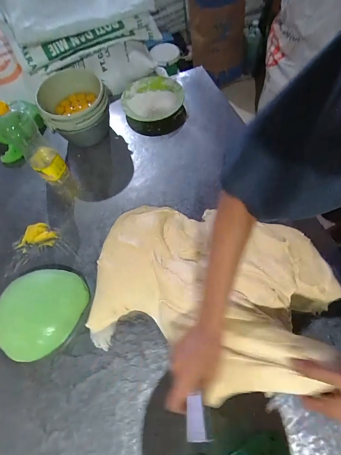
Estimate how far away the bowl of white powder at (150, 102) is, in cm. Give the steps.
Edge pixels: (121, 105), (184, 105)
True size: about 22.3 cm
Size in the image = 184 - 121 = 63 px
Focal length: about 240 px
Depth = focal length * true size / size in the image = 240 * 22.3 / 63 = 85.0 cm
